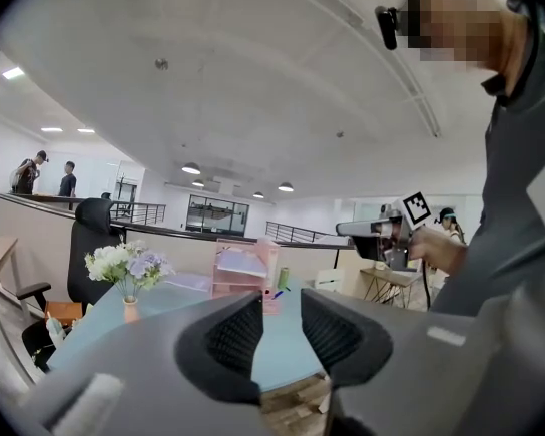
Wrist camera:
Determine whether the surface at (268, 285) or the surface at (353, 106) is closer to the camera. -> the surface at (268, 285)
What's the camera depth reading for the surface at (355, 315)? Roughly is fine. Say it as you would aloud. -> six centimetres
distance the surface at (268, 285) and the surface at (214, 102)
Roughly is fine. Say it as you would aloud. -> three hundred seventy-two centimetres
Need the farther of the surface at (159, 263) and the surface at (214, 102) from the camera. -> the surface at (214, 102)
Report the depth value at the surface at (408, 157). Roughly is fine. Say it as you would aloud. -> two hundred sixty-eight centimetres
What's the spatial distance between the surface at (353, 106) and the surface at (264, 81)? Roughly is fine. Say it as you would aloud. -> one hundred seventy-nine centimetres
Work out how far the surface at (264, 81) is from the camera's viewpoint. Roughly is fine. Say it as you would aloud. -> two hundred seventeen centimetres
